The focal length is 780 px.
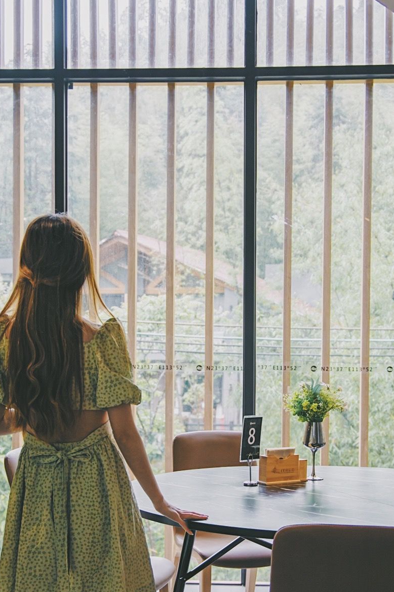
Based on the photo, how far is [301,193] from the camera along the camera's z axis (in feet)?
15.0

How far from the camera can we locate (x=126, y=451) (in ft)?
7.28

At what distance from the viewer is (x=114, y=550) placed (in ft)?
7.00

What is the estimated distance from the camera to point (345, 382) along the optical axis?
176 inches

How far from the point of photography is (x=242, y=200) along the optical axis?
459 centimetres

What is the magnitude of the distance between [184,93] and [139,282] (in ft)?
3.65

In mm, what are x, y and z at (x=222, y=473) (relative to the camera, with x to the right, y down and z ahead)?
(109, 753, 3269)

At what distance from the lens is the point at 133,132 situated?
462cm

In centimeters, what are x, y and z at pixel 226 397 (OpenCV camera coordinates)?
(17, 59, 453)

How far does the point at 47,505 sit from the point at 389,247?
294 centimetres

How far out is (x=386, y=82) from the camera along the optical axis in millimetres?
4572

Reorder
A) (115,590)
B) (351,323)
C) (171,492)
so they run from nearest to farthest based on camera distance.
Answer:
(115,590), (171,492), (351,323)

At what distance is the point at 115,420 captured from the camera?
218 centimetres

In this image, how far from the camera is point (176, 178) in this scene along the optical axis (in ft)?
15.2

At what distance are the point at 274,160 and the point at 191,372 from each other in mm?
1302

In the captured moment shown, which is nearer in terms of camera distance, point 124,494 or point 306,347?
point 124,494

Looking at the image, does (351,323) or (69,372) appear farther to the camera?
(351,323)

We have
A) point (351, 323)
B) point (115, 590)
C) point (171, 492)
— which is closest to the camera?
point (115, 590)

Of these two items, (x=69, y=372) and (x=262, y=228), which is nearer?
(x=69, y=372)

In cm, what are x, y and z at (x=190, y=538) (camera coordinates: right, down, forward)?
(-2, 89, 280)

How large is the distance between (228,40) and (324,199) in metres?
1.05

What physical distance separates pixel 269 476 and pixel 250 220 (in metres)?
1.91

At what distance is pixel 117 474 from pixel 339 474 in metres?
1.36
